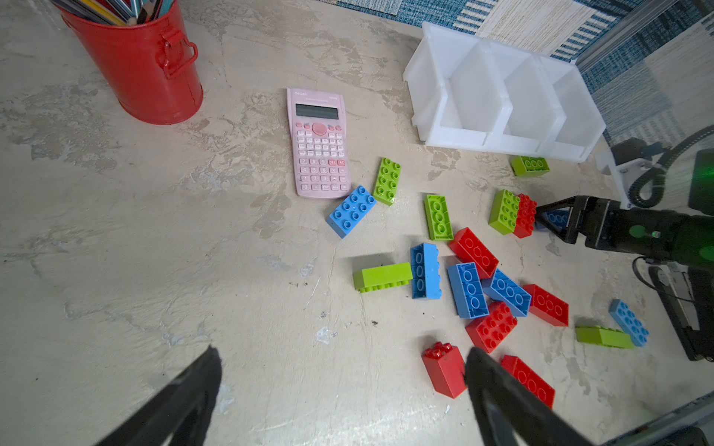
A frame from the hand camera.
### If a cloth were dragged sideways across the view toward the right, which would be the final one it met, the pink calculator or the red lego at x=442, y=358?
the red lego

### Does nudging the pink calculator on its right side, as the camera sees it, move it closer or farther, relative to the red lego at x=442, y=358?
farther

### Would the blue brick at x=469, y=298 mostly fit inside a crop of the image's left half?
no

